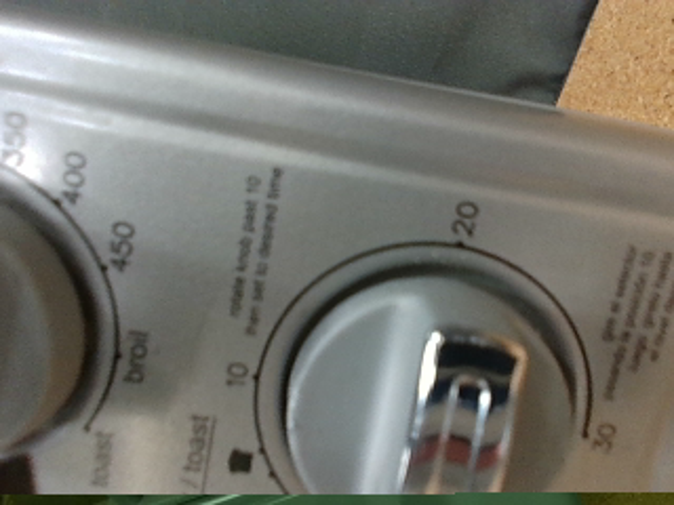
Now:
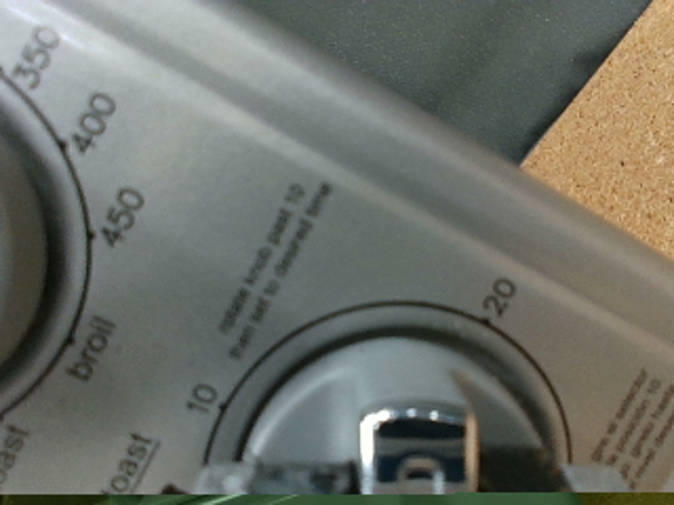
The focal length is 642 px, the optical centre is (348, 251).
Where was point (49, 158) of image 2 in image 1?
[52, 216]
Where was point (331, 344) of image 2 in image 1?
[328, 301]
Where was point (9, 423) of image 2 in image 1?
[96, 431]
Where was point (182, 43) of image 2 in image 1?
[118, 88]
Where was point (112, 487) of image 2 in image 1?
[190, 461]
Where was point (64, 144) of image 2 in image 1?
[58, 201]
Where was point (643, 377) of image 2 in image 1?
[633, 253]
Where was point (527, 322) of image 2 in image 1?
[499, 234]
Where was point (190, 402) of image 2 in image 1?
[228, 380]
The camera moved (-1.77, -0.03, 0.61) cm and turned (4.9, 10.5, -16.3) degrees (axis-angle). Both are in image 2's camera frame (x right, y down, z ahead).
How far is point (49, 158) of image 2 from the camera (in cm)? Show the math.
Same point in image 1: (52, 216)
Lens distortion: small
Without the rotation = (52, 216) rotated by (-4.9, -10.5, 16.3) degrees = (-84, 162)
Shift in x = -84 - 49 = -133 px
Pixels from centre = -84 - 348 = -432 px
Depth = (focal length * move right - pixels from centre * move ahead) / shift = (642 * (-1.77) - (-432) * 0.61) / (-133) = (-1136.34 - (-263.52)) / (-133) = -872.82 / (-133) = 6.6 cm
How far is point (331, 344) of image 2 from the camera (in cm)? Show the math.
Same point in image 1: (328, 301)
Lens distortion: small
Without the rotation = (328, 301) rotated by (-4.9, -10.5, 16.3) degrees = (187, 333)
Shift in x = 187 - 331 = -144 px
Pixels from centre = 187 - 348 = -161 px
Depth = (focal length * move right - pixels from centre * move ahead) / shift = (642 * (-1.77) - (-161) * 0.61) / (-144) = (-1136.34 - (-98.21)) / (-144) = -1038.13 / (-144) = 7.2 cm
